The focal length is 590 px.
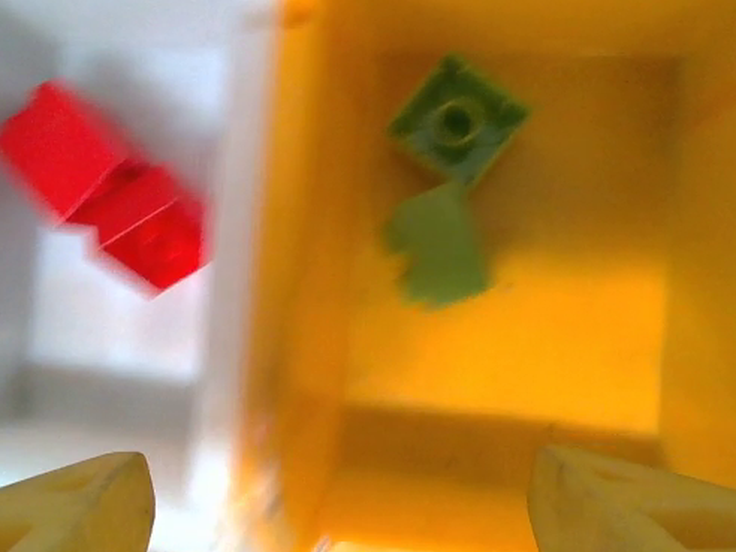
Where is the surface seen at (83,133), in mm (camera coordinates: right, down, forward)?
(-90, -45, 178)

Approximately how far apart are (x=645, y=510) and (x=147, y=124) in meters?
0.198

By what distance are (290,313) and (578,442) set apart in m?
0.115

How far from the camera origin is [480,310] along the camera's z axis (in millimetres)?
193

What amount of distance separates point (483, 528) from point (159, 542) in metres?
0.095

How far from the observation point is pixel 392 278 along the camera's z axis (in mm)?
196

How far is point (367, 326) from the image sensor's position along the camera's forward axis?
7.72 inches

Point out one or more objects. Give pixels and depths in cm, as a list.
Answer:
- green lego (457, 118): 17.5 cm
- orange-yellow bin (524, 346): 19.1 cm

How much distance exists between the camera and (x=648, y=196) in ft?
0.615

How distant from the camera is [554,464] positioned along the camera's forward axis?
87 mm

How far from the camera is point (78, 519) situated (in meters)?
0.069

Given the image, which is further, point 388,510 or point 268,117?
point 388,510

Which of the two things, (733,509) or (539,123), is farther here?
(539,123)

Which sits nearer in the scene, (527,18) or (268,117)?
(268,117)

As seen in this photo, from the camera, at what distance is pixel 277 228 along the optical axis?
0.124m

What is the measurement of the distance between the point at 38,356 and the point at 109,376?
0.030m

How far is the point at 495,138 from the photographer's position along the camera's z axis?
17.4 cm

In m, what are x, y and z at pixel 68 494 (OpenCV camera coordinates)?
(-0.039, 0.028, 0.074)
